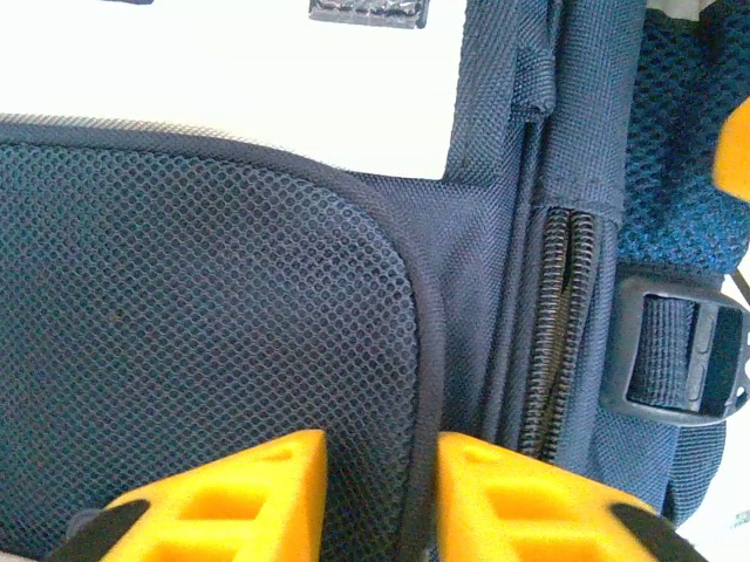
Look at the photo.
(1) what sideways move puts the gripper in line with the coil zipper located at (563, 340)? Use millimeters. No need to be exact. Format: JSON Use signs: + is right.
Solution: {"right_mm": 41}
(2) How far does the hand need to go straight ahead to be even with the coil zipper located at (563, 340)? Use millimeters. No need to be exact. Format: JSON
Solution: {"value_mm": 18}
